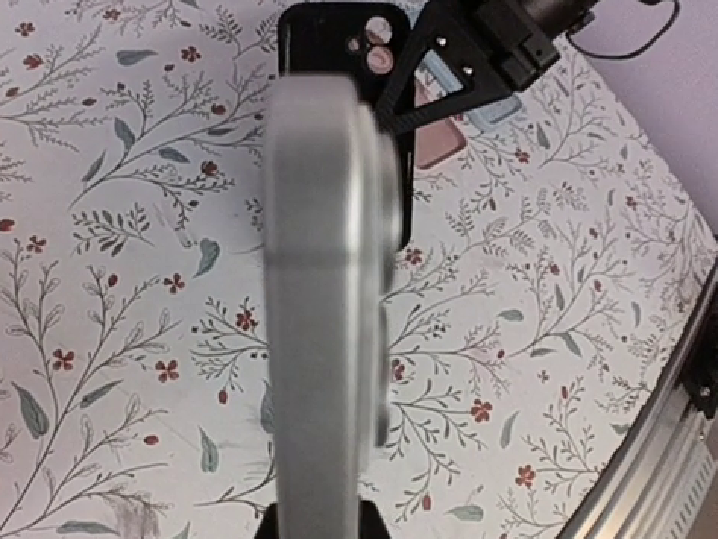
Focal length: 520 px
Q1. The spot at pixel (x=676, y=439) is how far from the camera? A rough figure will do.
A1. 427 mm

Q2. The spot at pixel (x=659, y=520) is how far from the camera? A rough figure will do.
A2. 384 mm

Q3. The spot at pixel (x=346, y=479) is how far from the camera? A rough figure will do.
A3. 53 mm

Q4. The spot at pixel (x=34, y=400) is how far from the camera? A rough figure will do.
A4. 245 mm

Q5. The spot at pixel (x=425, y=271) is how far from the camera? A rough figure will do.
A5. 380 mm

